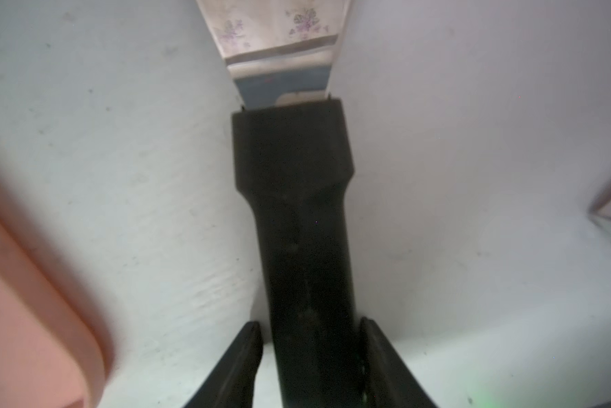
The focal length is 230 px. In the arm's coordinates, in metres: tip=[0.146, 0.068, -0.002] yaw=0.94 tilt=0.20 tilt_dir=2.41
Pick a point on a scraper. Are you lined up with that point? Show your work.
Scraper: pixel (276, 36)
Spot straight below the gripper: (306, 332)
Offset right in the picture ≈ -0.009 m
Offset up in the picture ≈ 0.099 m
Picture right, in the arm's axes = (cos(yaw), sin(yaw)) = (cos(0.94), sin(0.94)) = (0.590, 0.808)
Picture up, in the arm's axes = (-sin(yaw), cos(yaw)) = (-0.808, 0.590)
Move = offset right × picture right + offset up × picture up = -0.009 × (0.590, 0.808) + 0.099 × (-0.808, 0.590) = (-0.085, 0.051) m
Target = tip + move = (0.146, 0.068) + (-0.085, 0.051) = (0.061, 0.119) m
Distance to move = √((-0.085)² + 0.051²) = 0.099 m
Lined up (within 0.02 m)? 0.099 ≥ 0.02, so no
